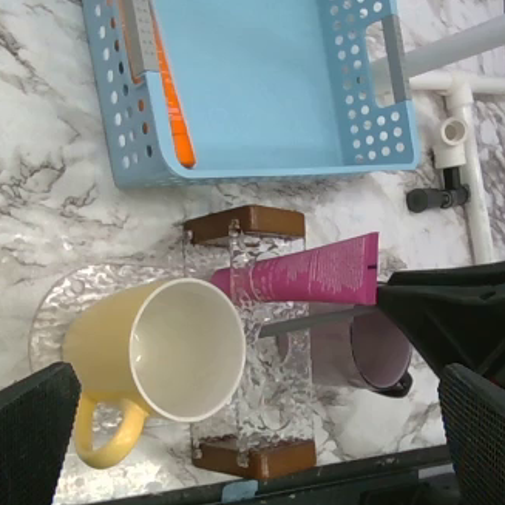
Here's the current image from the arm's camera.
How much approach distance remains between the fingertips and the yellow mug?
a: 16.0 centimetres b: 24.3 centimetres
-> a: 16.0 centimetres
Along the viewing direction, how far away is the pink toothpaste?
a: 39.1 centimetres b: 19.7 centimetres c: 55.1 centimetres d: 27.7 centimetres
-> a: 39.1 centimetres
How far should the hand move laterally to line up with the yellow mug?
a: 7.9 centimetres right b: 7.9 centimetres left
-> b: 7.9 centimetres left
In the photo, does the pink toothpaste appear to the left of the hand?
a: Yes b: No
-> b: No
